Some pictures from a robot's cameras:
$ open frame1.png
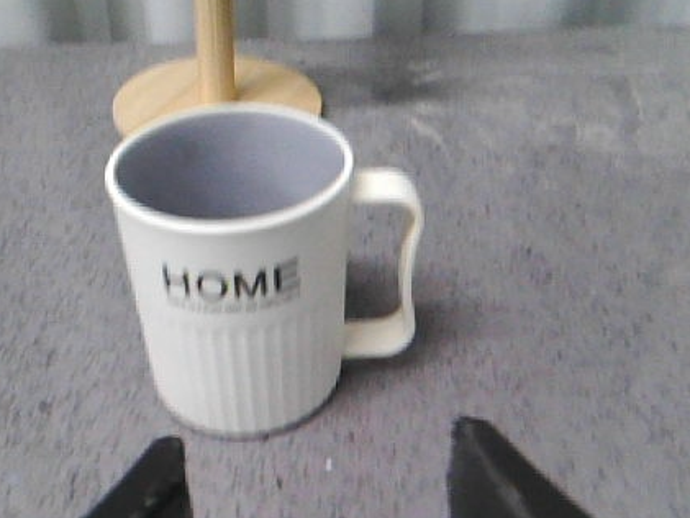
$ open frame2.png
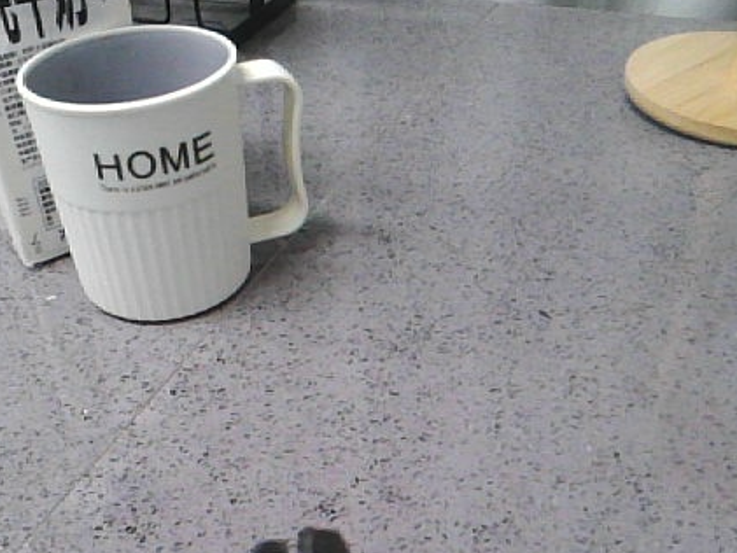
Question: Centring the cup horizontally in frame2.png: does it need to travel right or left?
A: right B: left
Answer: A

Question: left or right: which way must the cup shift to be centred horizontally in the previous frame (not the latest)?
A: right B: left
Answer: A

